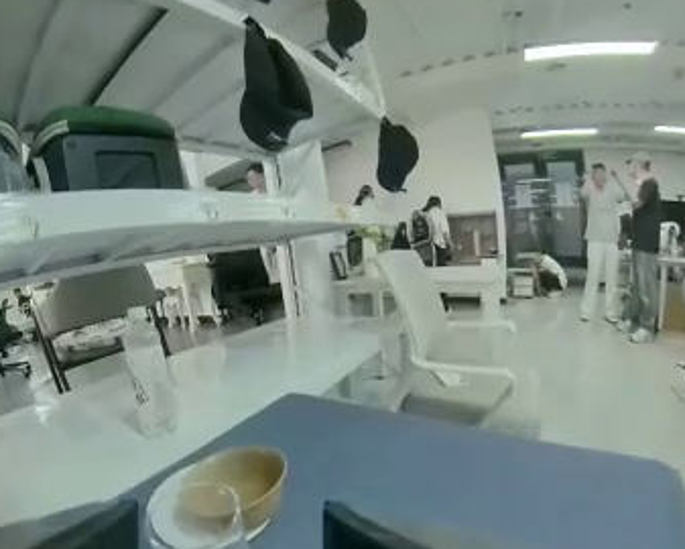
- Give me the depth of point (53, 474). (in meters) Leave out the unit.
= 0.26
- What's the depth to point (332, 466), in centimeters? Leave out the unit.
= 35
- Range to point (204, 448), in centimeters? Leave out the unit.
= 38
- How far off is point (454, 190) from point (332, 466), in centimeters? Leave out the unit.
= 517
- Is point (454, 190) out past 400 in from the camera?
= No
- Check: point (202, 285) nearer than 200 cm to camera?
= No
